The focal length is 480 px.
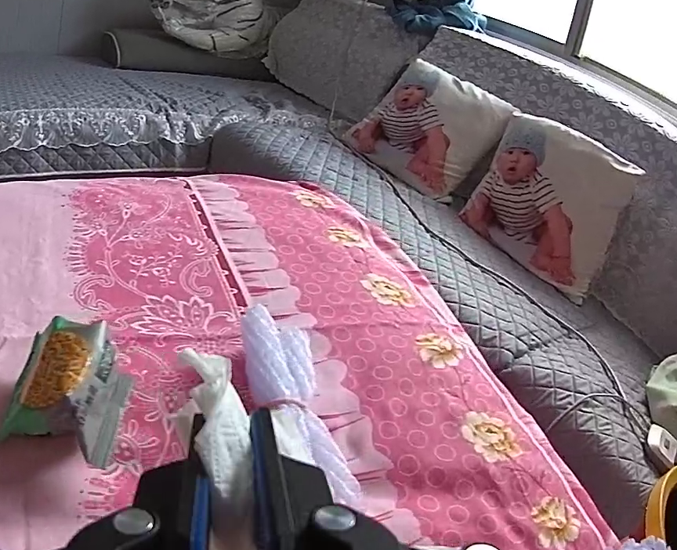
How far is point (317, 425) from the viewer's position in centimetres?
26.0

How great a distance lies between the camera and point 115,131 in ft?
3.63

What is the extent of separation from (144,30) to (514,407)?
2.04 m

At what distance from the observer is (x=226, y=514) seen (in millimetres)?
96

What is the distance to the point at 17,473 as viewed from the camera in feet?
0.63

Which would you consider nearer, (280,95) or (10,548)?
(10,548)

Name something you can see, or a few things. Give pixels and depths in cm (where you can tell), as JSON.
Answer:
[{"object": "white foam net", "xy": [283, 365]}, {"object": "green snack wrapper", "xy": [63, 381], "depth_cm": 20.0}, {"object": "crumpled white tissue", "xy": [224, 443], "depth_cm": 10.2}]

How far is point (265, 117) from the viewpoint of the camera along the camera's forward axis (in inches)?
54.65

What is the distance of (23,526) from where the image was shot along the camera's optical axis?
6.71 inches

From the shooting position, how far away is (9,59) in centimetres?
141.8

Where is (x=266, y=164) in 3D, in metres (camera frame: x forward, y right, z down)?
(1.111, -0.164, -0.261)

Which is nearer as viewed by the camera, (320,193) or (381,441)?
(381,441)

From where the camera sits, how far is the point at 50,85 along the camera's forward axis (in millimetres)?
1224

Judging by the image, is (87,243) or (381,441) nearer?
(381,441)

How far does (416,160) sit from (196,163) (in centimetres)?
60.0

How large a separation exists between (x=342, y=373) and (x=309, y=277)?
4.38 inches

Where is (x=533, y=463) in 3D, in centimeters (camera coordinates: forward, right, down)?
(31.4, 14.9, 13.1)

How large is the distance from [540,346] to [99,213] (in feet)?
2.25
